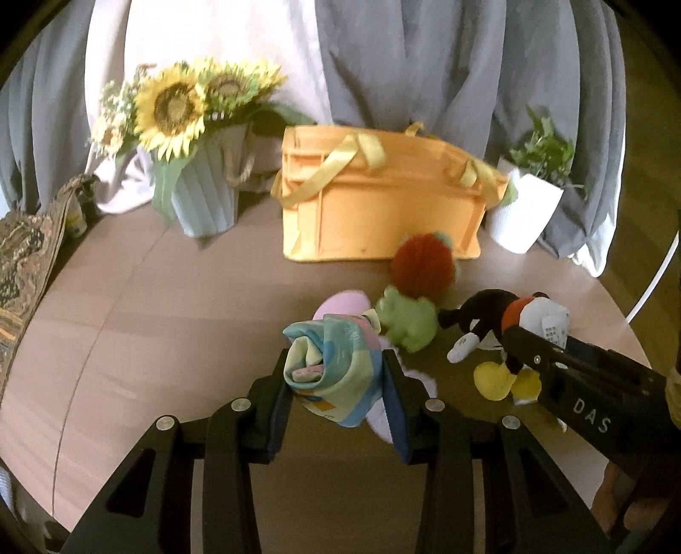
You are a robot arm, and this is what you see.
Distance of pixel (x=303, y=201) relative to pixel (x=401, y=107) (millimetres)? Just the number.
298
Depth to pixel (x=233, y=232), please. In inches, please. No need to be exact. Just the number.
15
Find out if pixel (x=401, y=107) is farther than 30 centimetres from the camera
yes
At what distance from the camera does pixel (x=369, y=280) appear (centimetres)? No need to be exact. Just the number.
31
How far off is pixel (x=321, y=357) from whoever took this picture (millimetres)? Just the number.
101
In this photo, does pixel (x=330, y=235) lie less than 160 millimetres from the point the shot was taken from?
no
